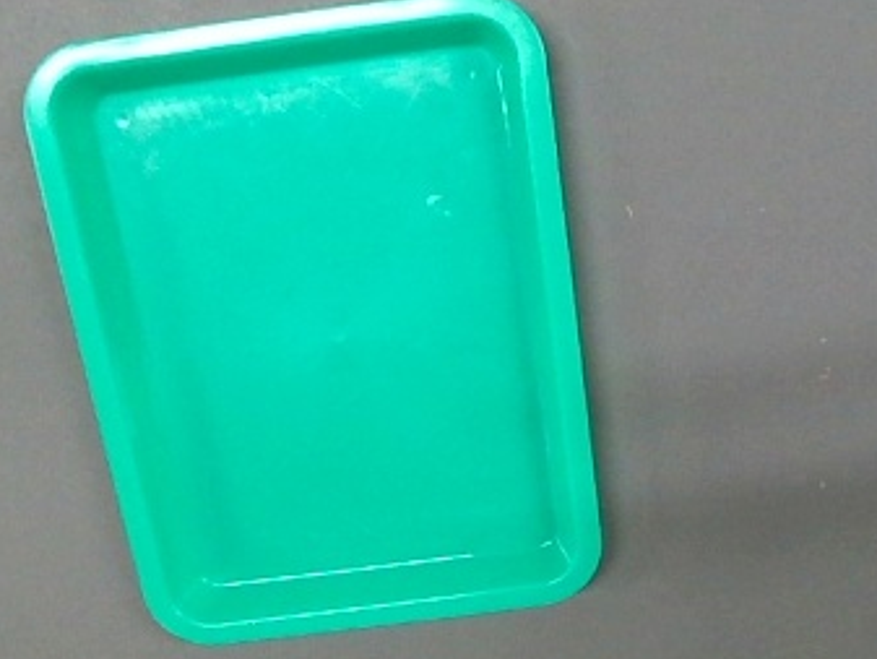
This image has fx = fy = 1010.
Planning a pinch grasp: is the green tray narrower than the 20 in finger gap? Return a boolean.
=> true
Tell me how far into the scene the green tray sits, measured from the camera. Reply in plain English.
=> Roughly 21.4 in from the viewpoint.
